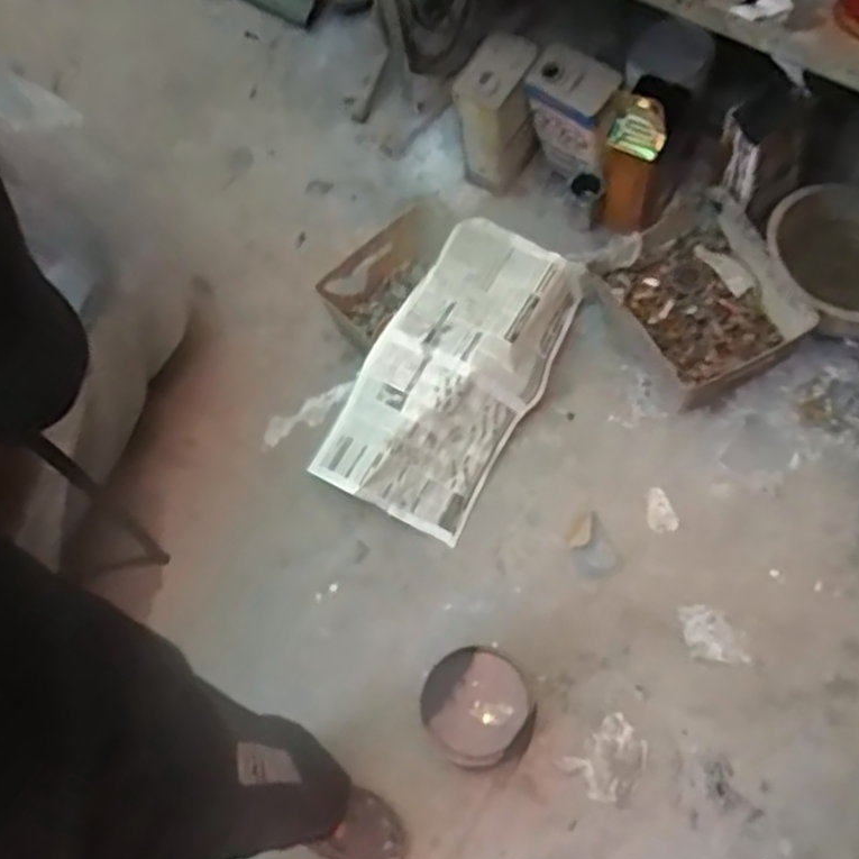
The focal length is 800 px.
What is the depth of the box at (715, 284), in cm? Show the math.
Edges: (663, 212), (772, 366)
True size ≈ 36.1 cm
Size in pixels = √((772 - 663)² + (366 - 212)²) = 189 px
Distance = focal length × true size / size in pixels = 800 × 36.1 / 189 = 152.8 cm
